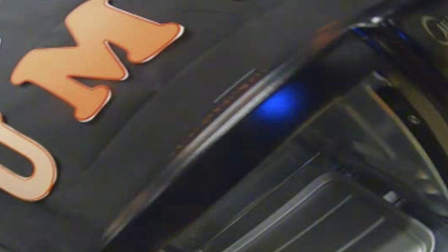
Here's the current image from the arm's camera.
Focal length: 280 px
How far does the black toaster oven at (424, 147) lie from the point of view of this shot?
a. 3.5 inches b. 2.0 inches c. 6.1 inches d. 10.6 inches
a

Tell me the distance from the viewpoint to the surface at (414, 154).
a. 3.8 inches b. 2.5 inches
a

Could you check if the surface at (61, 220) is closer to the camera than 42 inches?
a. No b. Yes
b

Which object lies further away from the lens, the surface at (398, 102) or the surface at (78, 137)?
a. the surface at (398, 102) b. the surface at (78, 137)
b

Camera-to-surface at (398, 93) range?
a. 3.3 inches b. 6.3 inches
a

